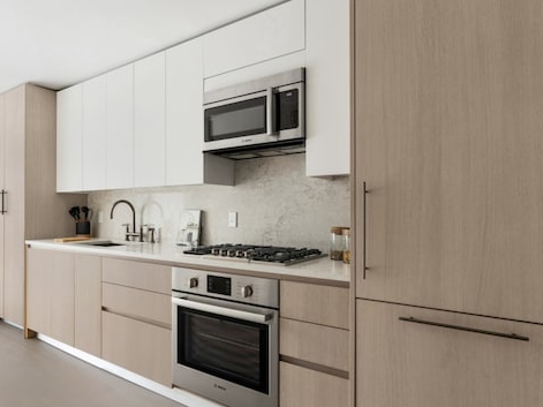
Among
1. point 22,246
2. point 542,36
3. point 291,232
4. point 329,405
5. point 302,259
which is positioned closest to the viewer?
point 542,36

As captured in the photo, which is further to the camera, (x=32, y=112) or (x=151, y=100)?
(x=32, y=112)

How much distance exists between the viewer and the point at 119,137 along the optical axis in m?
3.02

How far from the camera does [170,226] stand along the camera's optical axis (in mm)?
3166

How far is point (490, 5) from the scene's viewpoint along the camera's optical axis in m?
1.23

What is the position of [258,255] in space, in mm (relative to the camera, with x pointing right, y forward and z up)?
(-71, 2010, -278)

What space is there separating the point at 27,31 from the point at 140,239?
1765mm

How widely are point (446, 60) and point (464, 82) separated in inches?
3.8

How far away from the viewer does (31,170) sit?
135 inches

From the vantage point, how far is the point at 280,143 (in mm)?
2193

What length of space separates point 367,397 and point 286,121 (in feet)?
4.62

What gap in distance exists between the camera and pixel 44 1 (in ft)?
7.13

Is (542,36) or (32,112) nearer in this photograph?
(542,36)

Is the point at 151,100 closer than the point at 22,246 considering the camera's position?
Yes

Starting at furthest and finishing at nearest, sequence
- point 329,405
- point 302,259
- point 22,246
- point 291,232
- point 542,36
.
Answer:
1. point 22,246
2. point 291,232
3. point 302,259
4. point 329,405
5. point 542,36

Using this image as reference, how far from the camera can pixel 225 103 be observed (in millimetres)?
2341

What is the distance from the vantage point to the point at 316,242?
2.40m

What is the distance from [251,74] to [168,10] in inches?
25.5

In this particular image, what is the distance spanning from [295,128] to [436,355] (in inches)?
50.8

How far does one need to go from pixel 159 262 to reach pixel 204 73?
1263mm

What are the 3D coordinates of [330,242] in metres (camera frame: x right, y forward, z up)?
(0.36, 2.34, -0.24)

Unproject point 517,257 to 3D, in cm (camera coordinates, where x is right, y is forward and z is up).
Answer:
(74, 118, -17)

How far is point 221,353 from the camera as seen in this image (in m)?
2.05
